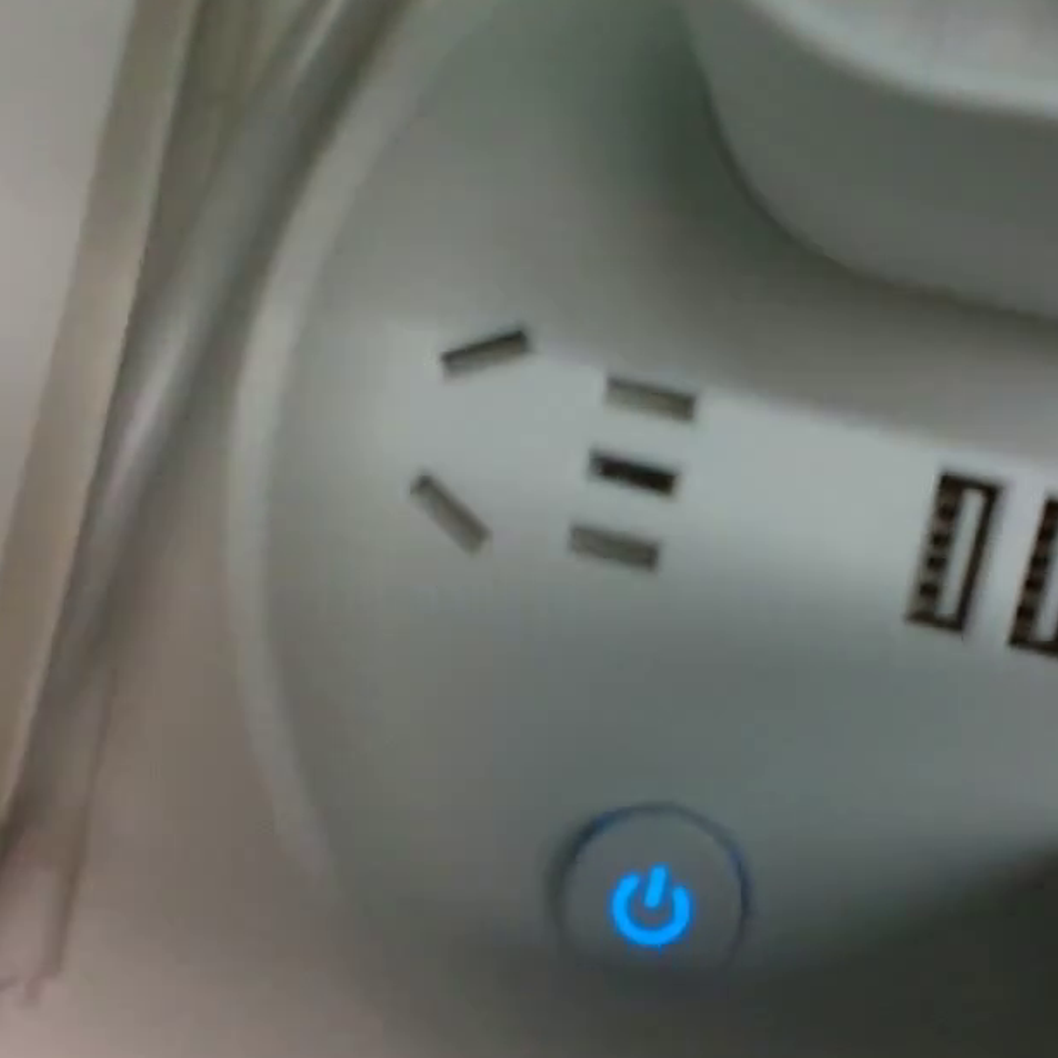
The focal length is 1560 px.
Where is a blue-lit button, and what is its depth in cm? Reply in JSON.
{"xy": [653, 874], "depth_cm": 12.9}
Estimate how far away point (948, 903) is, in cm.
12.9
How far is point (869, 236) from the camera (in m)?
0.110
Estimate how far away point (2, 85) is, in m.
0.123
